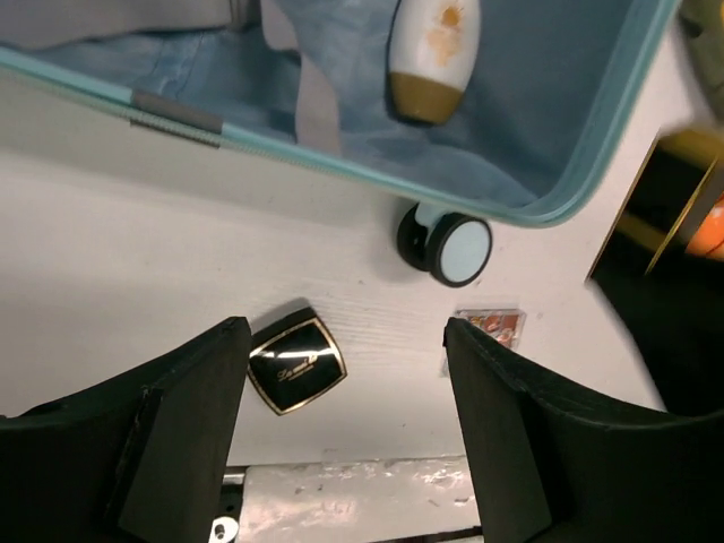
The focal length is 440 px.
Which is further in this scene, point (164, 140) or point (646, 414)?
point (164, 140)

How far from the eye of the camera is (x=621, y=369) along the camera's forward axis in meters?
0.508

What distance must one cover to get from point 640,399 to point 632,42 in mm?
465

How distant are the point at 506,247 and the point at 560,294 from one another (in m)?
0.091

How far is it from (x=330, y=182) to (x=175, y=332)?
147 mm

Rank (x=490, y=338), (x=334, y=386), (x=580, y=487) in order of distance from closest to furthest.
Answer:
(x=580, y=487)
(x=490, y=338)
(x=334, y=386)

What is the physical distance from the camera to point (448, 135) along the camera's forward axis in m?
0.314

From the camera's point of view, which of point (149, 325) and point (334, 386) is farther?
point (334, 386)

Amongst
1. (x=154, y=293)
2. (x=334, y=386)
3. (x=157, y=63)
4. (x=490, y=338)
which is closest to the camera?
(x=490, y=338)

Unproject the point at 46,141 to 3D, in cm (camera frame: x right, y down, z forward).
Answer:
(-17.5, -7.5, 24.0)

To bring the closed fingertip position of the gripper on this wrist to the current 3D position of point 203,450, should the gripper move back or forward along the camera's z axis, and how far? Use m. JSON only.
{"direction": "back", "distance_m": 0.044}

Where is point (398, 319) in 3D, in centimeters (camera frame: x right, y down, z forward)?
(2.8, 3.4, 36.7)

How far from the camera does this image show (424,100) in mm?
288

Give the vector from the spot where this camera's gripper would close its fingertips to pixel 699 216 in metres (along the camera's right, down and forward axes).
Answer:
(0.128, -0.039, 0.010)

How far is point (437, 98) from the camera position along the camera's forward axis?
0.952 feet

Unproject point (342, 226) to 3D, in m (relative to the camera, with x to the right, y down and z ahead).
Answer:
(-0.017, -0.037, 0.322)

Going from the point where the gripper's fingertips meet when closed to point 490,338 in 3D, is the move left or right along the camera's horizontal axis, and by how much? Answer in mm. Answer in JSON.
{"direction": "right", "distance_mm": 39}

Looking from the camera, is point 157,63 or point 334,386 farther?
point 334,386

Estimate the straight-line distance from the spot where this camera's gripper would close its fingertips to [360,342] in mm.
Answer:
213

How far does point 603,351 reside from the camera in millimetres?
485

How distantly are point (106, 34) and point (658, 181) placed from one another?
252 mm

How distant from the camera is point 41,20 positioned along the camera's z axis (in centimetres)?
20.1

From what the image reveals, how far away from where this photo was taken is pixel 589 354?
477 millimetres

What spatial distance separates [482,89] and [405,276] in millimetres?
147

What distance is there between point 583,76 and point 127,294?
11.92 inches

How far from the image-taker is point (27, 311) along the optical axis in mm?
262

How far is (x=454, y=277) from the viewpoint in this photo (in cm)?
31.3
